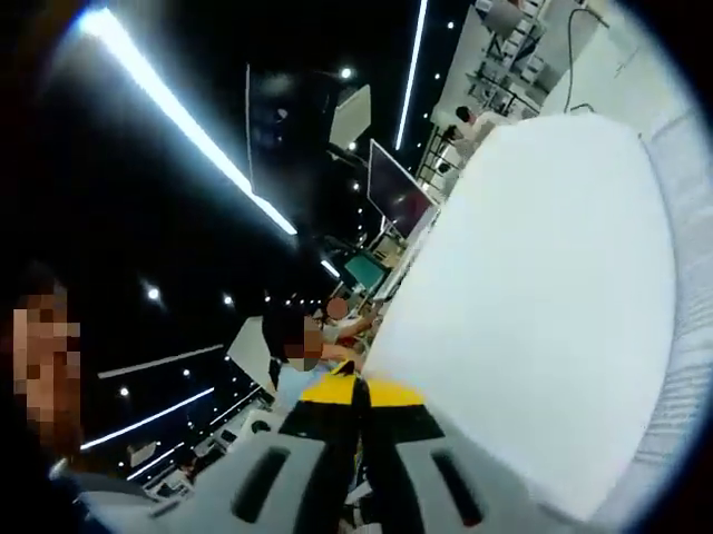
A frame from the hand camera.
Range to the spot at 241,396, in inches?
Around 198.8 inches
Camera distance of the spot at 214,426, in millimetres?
Around 4384 millimetres
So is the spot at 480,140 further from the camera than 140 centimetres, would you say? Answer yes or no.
Yes
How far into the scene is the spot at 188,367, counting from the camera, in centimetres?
Around 348.9 centimetres
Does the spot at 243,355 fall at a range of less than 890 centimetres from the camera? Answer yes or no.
Yes
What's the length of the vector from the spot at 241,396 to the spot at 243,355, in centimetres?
Around 202.3 centimetres
